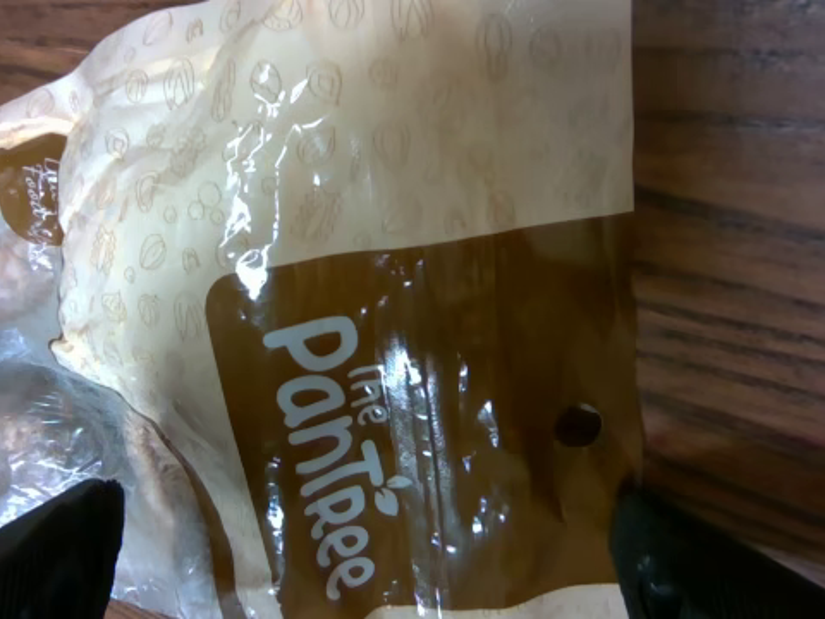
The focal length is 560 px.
### For the cream snack bag @ 346,200, what's the left/right correction for the gripper?
Left 0.3 centimeters

### What's the distance from my viewpoint to the cream snack bag @ 346,200?
A) 12.0 centimeters
B) 7.7 centimeters
C) 3.1 centimeters
D) 4.9 centimeters
B

